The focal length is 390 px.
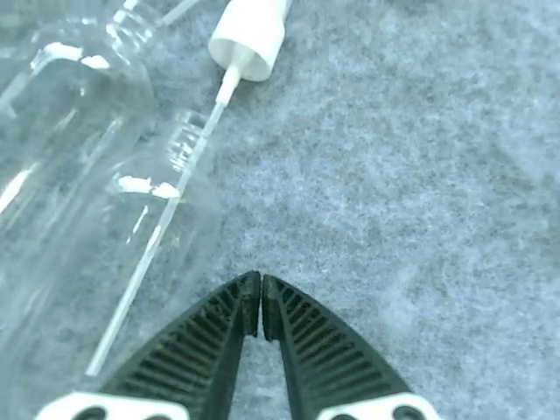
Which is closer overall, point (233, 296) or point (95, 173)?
point (233, 296)

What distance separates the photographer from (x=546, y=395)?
127mm

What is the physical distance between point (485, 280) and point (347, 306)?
47mm

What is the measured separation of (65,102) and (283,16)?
0.08m

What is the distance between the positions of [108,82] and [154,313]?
8.4 centimetres

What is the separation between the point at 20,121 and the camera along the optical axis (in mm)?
140

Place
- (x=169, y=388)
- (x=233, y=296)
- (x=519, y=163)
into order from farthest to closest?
(x=519, y=163) > (x=233, y=296) > (x=169, y=388)

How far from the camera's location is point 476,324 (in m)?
0.13

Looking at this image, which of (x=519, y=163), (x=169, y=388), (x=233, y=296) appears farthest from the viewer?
(x=519, y=163)

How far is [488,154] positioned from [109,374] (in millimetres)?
149

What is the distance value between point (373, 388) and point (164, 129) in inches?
4.31

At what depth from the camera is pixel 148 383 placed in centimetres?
8.1

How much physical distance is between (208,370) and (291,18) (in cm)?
12.5

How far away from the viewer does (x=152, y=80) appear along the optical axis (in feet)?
0.48

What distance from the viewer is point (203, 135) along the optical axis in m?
0.14

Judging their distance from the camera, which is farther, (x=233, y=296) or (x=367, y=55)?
(x=367, y=55)

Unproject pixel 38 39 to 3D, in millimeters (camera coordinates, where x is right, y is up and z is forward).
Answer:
(-94, 64, 147)

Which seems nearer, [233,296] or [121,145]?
[233,296]

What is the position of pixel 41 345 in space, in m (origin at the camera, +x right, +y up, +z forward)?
(-0.083, -0.045, 0.131)

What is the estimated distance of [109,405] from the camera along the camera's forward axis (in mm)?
71

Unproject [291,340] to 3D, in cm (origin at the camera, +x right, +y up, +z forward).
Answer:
(0.0, -3.2, 9.6)

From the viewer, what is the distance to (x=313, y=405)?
0.08 metres

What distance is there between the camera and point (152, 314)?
0.435 feet
